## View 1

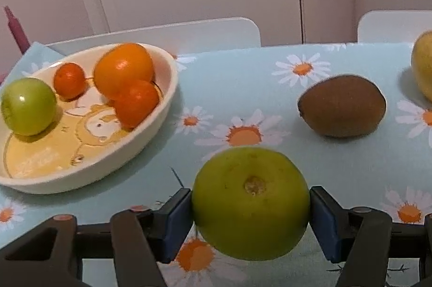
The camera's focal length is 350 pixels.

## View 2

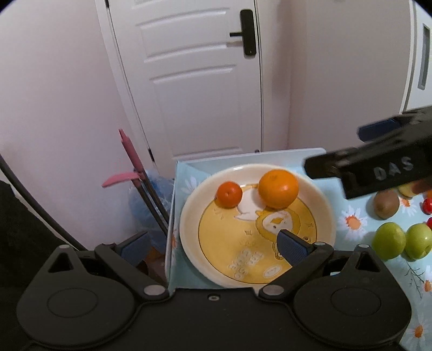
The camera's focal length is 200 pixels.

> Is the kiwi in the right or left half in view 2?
right
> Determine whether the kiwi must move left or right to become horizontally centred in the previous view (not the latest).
left
